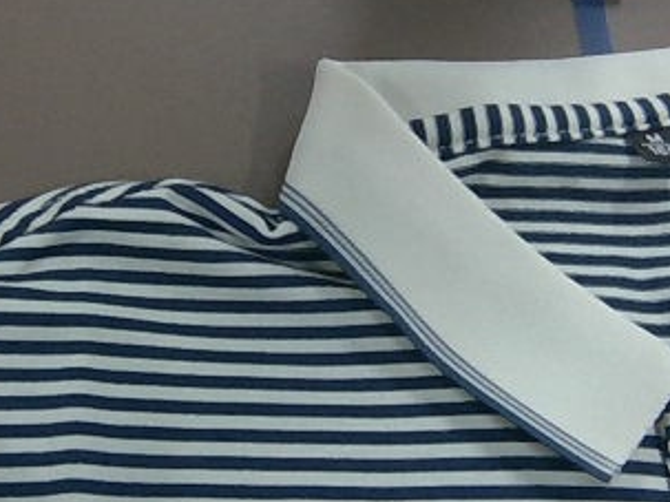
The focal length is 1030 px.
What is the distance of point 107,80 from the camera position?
0.853 feet

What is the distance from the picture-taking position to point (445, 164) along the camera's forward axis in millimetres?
250

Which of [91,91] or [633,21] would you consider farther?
[633,21]

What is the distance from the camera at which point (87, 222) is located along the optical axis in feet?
0.76

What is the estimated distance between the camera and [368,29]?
28.6 cm

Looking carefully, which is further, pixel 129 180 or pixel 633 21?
pixel 633 21

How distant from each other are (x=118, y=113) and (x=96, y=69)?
0.048 ft

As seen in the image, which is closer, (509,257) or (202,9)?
(509,257)

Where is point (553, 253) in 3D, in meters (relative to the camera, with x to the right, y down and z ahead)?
(0.055, 0.001, 0.262)

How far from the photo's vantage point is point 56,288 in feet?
0.74

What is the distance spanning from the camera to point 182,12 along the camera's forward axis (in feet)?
0.90

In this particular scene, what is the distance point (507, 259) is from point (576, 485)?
0.05 metres

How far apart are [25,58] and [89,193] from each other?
0.05m

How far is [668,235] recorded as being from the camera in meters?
0.27

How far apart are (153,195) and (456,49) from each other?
0.10 meters

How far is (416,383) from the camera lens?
0.23 meters

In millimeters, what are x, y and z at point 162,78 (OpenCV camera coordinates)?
(-44, -44, 264)

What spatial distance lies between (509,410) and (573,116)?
86 millimetres

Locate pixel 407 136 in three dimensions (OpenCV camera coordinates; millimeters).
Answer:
(17, -28, 249)

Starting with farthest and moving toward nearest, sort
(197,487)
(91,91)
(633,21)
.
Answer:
(633,21), (91,91), (197,487)

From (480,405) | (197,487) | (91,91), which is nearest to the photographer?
(197,487)

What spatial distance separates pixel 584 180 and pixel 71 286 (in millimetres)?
133

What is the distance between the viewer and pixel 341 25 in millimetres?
285
